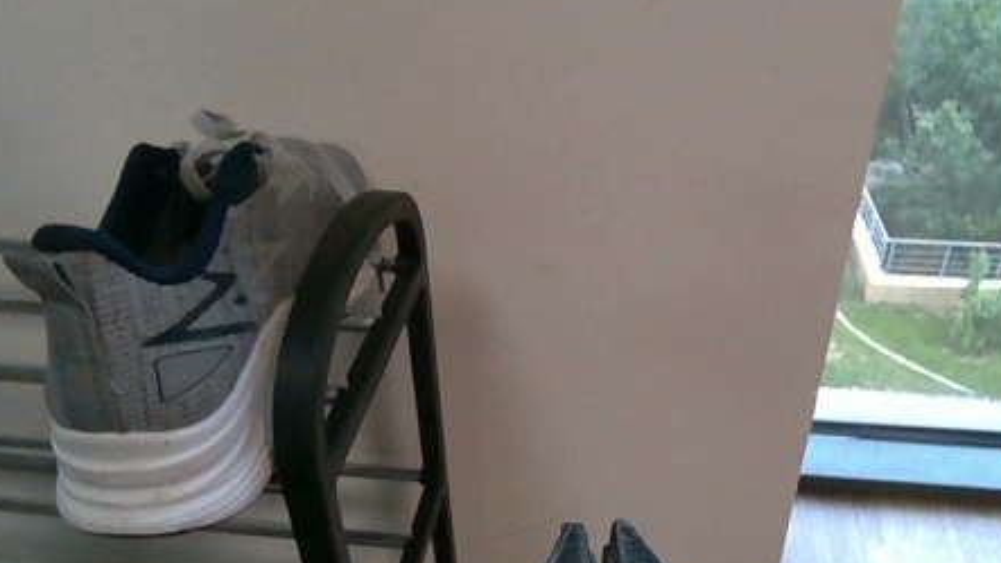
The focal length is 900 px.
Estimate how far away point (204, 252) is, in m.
0.32
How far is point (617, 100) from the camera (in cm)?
47.6
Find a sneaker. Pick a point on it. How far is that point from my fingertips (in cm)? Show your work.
Where the fingertips would meet: pixel (597, 550), depth ≈ 10.0 cm
Sneaker: pixel (168, 301), depth ≈ 29.7 cm
Ahead = object depth − fingertip depth = 29.7 − 10.0 = 19.7 cm
Right of the fingertips ≈ -12.6 cm
Down from the fingertips ≈ -3.8 cm
Total distance = √(ahead² + right² + down²) = √(19.7² + (-12.6)² + (-3.8)²) = 23.7 cm
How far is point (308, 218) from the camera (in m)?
0.39
